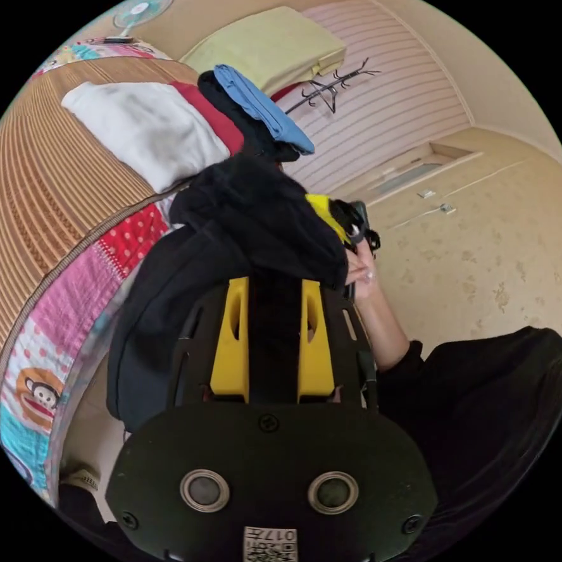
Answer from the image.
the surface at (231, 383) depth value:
62 mm
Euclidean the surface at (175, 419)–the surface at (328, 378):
59 mm
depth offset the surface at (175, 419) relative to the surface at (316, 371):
-26 mm
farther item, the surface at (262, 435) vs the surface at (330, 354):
The surface at (330, 354)
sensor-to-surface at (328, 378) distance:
65 mm
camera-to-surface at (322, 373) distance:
67 mm
